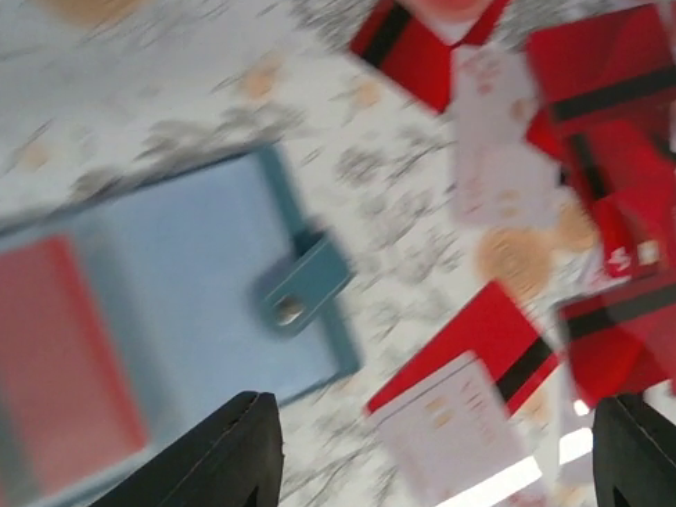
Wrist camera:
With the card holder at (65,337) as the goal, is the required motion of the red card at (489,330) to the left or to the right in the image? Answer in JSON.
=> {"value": "left"}
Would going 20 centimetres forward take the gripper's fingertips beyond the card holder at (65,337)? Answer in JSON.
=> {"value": true}
